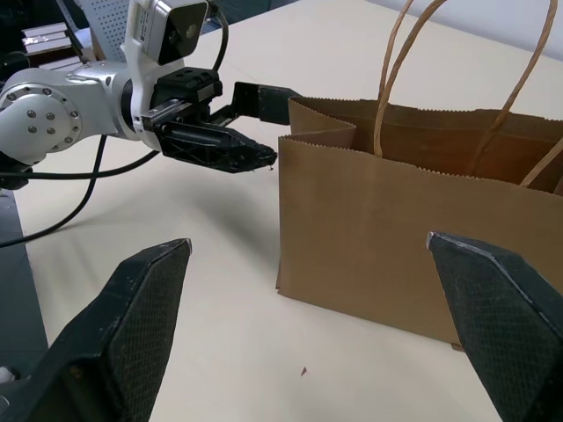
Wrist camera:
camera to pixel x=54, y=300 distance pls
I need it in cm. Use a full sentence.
Measured from the camera, pixel x=54, y=300 is 31.1 cm away.
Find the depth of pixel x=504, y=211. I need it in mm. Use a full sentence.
The range from the camera to pixel x=504, y=211 is 170 mm.
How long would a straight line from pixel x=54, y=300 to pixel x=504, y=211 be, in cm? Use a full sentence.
The distance of pixel x=54, y=300 from pixel x=504, y=211 is about 35.2 cm.
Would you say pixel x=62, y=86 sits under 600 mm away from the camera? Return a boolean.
true
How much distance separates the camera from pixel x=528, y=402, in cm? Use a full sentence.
Measured from the camera, pixel x=528, y=402 is 6.4 cm away.
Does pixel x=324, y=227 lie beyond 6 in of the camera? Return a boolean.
true
